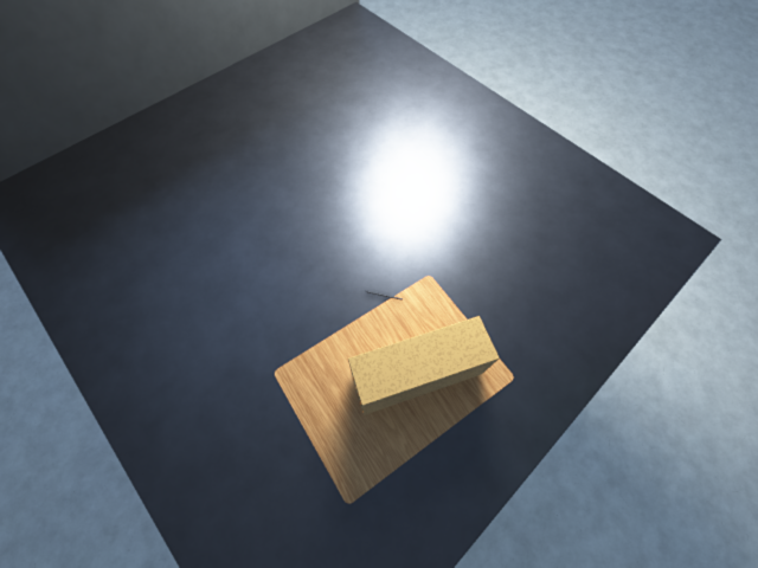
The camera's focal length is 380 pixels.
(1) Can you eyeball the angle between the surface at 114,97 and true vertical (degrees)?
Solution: 0
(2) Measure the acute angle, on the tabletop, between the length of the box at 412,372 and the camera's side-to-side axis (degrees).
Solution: 18
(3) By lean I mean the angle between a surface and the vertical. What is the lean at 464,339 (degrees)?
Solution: 90
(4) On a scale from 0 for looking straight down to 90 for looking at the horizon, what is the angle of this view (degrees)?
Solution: 26
